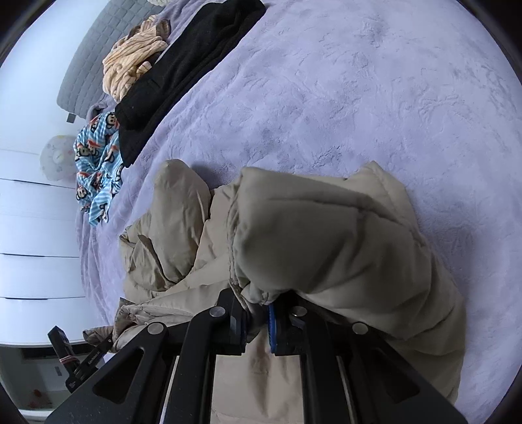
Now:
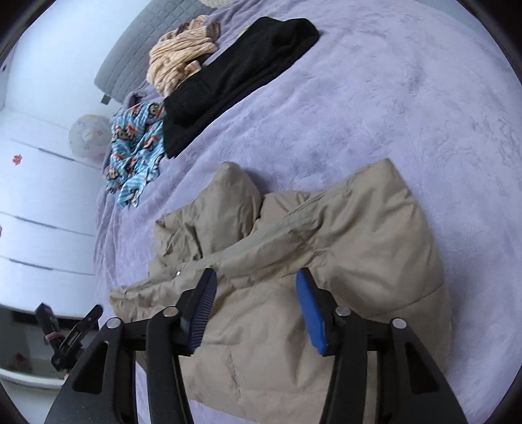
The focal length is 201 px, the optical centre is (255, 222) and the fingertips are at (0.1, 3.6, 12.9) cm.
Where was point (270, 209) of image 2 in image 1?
[219, 206]
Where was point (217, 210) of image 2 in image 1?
[161, 216]
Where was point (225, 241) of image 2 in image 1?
[179, 250]
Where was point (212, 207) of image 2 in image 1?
[157, 214]
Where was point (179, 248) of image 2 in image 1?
[140, 263]
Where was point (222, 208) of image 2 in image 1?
[166, 213]
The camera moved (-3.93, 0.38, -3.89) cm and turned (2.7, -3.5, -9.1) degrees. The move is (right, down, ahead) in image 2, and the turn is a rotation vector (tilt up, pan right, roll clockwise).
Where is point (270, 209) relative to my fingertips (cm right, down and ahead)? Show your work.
In image 1: (219, 206)
Lens distortion: small
Without the rotation = (219, 206) rotated by (-2.7, 3.5, 9.1) degrees = (234, 211)
Disparity in x = 234 - 270 = -36 px
Pixels from centre = 234 - 255 = -21 px
Depth = (focal length * move right - pixels from centre * move ahead) / disparity = (201 * (-3.93) - (-21) * (-3.89)) / (-36) = (-789.93 - 81.69) / (-36) = -871.62 / (-36) = 24.2 cm
Right of the camera = (x - centre x) * depth / focal length = (270 - 255) * 24.2 / 201 = 1.8 cm
Down from the camera = (y - centre y) * depth / focal length = (209 - 222) * 24.2 / 201 = -1.6 cm
Offset = (right, down, depth) - fingertips = (1.8, -1.6, 24.2) - (0.1, 3.6, 12.9) = (1.7, -5.2, 11.3) cm
Between the fingers? no
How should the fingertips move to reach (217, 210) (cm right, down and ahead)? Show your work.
In image 1: (161, 216)
Lens distortion: too large to triangulate
Estimated depth ≈ 24.2 cm
Right of the camera = (x - centre x) * depth / focal length = (217 - 255) * 24.2 / 201 = -4.6 cm
Down from the camera = (y - centre y) * depth / focal length = (210 - 222) * 24.2 / 201 = -1.4 cm
Offset = (right, down, depth) - fingertips = (-4.6, -1.4, 24.2) - (0.1, 3.6, 12.9) = (-4.7, -5.0, 11.3) cm
Between the fingers? no
